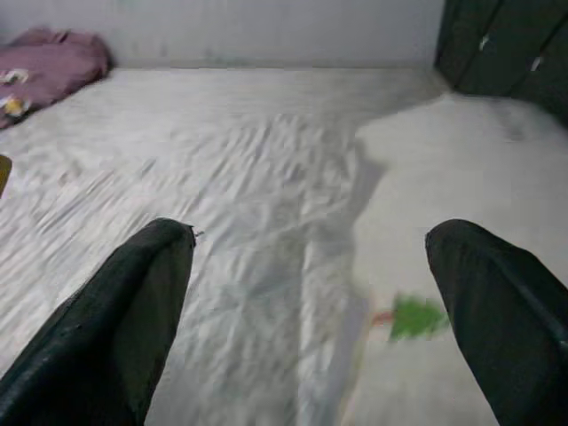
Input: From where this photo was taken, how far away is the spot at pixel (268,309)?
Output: I'd say 17.5 in.
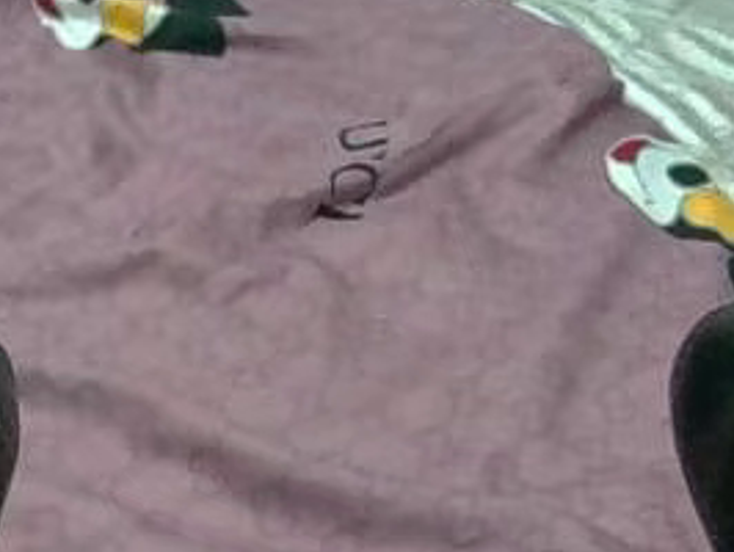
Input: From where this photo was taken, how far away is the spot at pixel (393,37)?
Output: I'd say 24.5 in.
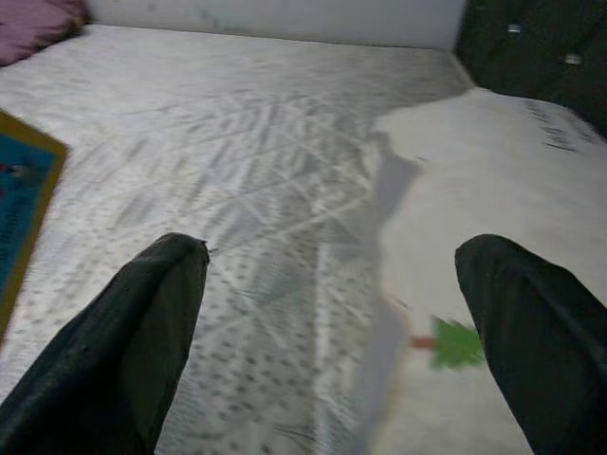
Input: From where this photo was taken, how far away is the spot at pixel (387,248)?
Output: I'd say 14.9 in.
